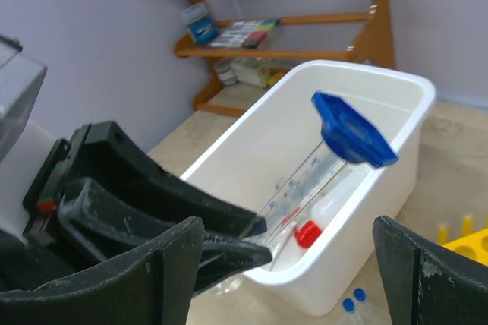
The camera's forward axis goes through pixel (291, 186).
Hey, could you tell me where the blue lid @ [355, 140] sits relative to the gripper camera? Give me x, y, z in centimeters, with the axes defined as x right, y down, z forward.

(3.1, -2.2, 15.8)

